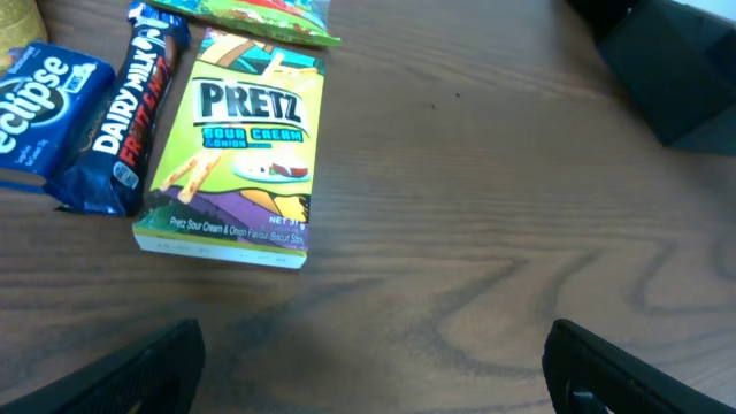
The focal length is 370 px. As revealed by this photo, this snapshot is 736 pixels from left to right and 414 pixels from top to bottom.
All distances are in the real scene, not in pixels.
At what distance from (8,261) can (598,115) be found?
0.507 m

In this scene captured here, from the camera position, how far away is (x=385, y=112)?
0.969ft

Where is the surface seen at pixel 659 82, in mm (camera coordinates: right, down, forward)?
(345, -150, 443)

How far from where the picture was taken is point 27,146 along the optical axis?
16.4 centimetres

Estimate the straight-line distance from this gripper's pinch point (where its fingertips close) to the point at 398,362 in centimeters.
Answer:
11.7

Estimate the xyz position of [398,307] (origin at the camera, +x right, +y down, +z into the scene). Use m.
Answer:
(0.016, 0.058, 0.216)

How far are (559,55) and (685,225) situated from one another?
9.54 inches

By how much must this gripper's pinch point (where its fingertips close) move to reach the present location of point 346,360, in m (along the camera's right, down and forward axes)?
(-0.012, 0.045, 0.095)

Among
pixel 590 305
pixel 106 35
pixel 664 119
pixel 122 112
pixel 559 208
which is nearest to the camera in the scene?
pixel 122 112

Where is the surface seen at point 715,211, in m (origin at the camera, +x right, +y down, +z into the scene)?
(0.380, 0.004, 0.408)

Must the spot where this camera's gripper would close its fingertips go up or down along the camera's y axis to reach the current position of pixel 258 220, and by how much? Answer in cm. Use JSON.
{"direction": "up", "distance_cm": 2.8}

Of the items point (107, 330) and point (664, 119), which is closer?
point (107, 330)

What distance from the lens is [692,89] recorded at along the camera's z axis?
1.344 ft

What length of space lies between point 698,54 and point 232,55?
48.0 centimetres

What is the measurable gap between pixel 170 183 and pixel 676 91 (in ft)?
1.725

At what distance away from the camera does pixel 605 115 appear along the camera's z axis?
427mm

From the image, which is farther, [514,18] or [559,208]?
[514,18]

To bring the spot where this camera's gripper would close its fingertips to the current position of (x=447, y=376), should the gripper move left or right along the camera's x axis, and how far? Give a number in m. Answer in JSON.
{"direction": "right", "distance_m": 0.043}

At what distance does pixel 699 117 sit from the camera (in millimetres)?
404

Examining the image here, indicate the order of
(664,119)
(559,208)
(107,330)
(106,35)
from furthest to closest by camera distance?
(664,119), (559,208), (106,35), (107,330)

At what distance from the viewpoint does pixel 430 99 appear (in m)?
0.325

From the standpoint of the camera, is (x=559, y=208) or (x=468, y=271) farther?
(x=559, y=208)

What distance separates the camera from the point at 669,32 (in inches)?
16.93

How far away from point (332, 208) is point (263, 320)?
79 mm

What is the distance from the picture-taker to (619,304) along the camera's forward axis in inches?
11.06

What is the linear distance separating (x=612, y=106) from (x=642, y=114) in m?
0.054

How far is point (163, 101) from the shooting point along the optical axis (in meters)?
0.228
